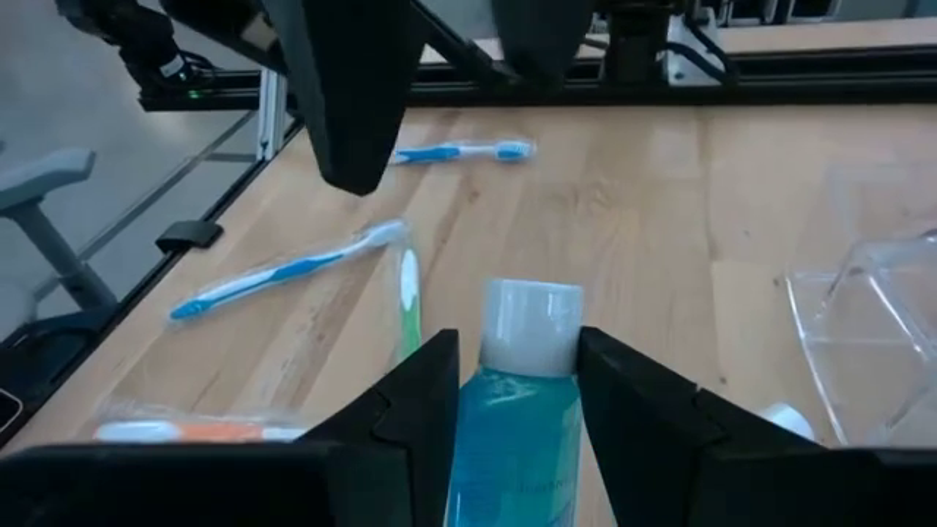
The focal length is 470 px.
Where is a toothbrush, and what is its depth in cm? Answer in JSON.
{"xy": [388, 232], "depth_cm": 37.8}
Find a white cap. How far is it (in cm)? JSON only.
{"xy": [532, 319], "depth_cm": 9.8}
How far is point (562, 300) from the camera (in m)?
0.100
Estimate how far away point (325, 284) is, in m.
0.355
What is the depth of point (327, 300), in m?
0.343
